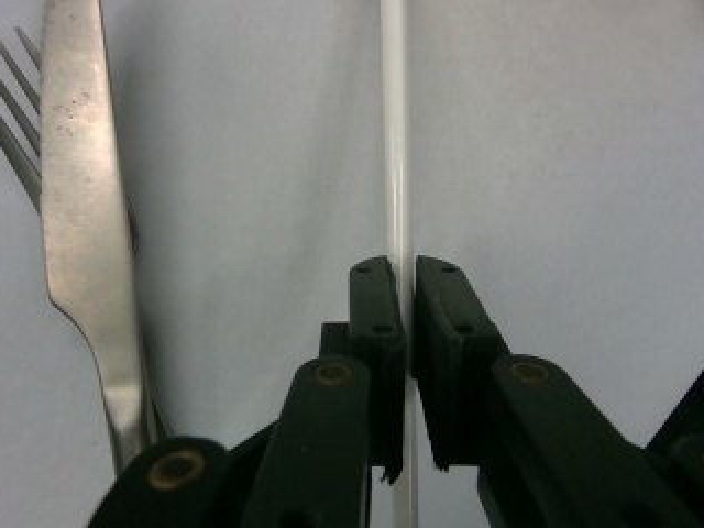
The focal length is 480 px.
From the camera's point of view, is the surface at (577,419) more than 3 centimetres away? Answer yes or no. Yes.
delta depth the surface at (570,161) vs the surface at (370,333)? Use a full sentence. Relative to the surface at (370,333), the surface at (570,161) is further back by 7 centimetres.
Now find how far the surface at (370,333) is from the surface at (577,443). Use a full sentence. A straight line from the surface at (577,443) to the surface at (370,333) would be 3 centimetres long.
